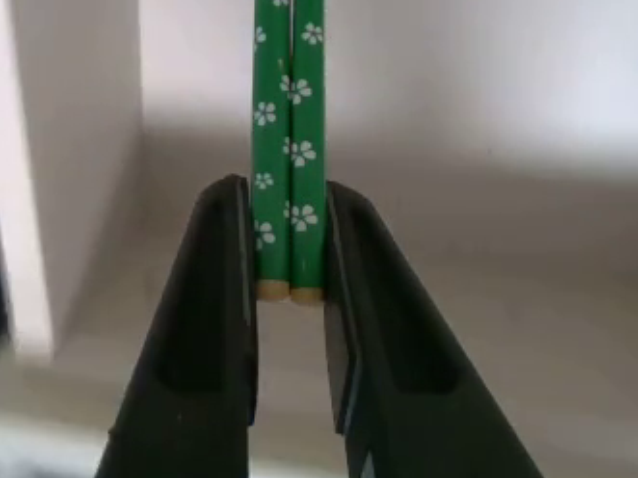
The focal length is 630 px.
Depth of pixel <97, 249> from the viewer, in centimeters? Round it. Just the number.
29
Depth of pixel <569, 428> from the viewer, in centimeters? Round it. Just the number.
26
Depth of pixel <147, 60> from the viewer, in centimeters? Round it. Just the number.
32
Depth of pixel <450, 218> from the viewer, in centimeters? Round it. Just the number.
36
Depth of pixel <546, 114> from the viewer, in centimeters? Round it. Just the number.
33
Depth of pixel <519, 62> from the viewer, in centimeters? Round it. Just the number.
32
